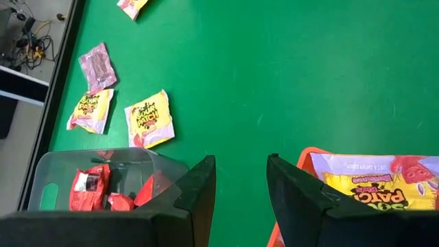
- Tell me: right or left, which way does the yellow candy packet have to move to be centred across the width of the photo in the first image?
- Right
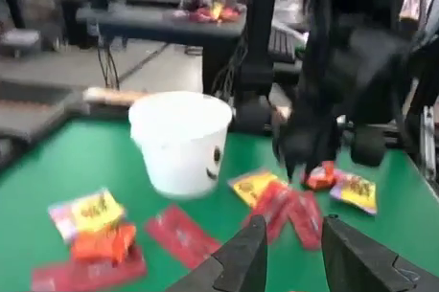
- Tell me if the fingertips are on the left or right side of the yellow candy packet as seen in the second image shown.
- Left
